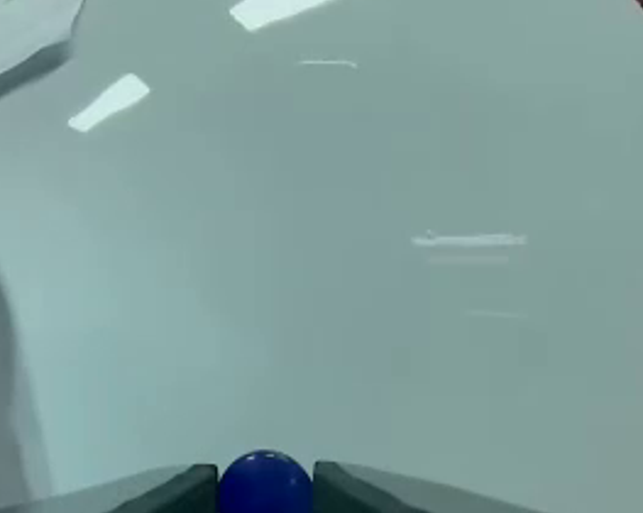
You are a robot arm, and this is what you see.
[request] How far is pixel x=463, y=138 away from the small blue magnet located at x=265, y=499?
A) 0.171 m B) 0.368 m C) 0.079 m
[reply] A)
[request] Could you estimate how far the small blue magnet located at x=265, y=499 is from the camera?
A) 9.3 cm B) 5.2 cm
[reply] A)
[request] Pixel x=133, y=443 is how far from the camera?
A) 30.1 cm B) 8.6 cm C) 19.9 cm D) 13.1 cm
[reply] D)
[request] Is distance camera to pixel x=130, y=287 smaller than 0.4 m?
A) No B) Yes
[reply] B)
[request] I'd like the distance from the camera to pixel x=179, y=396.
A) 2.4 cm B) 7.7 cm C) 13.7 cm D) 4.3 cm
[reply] C)
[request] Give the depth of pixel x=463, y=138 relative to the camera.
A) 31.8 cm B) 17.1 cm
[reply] B)
